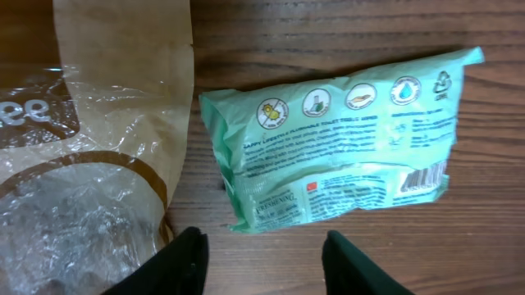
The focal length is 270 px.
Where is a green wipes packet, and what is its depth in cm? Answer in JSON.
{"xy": [337, 139], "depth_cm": 11.9}
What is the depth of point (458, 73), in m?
0.11
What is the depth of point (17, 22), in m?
0.09
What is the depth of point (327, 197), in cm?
13.3
